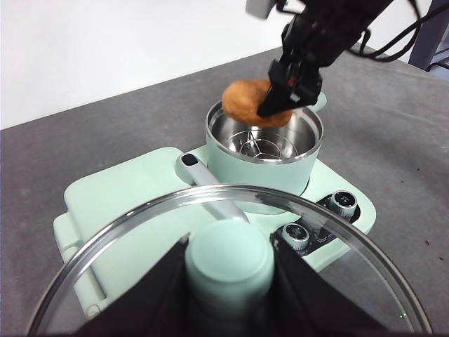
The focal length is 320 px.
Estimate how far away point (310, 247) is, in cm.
38.7
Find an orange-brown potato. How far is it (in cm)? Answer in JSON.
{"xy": [242, 97], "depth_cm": 38.9}
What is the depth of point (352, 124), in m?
0.672
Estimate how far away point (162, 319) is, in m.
0.075
